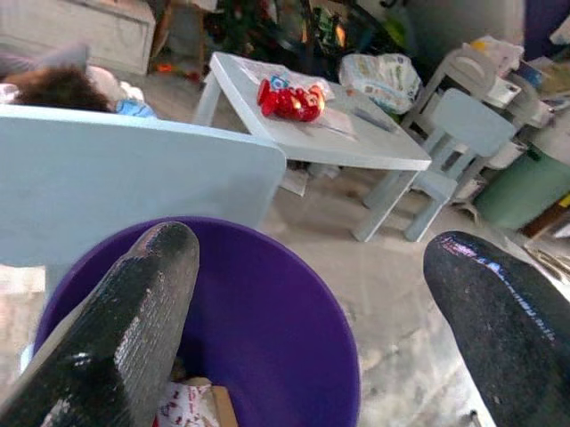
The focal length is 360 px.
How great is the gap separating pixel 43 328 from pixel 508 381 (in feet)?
0.952

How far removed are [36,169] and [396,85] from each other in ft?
5.412

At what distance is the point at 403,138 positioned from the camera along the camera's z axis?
1325 mm

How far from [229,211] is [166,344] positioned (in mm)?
453

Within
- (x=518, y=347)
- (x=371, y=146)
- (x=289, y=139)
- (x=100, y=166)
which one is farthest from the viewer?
(x=371, y=146)

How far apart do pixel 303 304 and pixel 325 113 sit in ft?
2.784

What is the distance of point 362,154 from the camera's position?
1050 millimetres

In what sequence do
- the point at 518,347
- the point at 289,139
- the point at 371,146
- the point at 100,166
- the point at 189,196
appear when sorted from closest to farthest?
the point at 518,347 < the point at 100,166 < the point at 189,196 < the point at 289,139 < the point at 371,146

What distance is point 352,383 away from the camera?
0.348 meters

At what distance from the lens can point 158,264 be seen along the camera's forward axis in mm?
75

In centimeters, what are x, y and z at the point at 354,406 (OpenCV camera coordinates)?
(6.2, 17.9, 32.7)

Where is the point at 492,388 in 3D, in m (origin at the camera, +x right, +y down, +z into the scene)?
(0.042, 0.036, 0.073)

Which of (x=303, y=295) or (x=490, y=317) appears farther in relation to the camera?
(x=303, y=295)

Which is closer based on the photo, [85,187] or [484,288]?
[484,288]

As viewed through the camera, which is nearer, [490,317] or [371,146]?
[490,317]

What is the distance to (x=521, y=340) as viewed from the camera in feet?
0.215

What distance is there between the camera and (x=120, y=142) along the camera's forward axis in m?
0.388

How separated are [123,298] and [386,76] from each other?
183.5cm

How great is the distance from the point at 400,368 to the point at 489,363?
118.2cm

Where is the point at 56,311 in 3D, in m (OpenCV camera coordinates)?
(-0.170, 0.075, 0.265)

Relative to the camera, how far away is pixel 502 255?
3.14 inches

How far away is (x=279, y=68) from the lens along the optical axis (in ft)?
4.184

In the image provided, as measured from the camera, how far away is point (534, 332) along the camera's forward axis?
6.3 cm
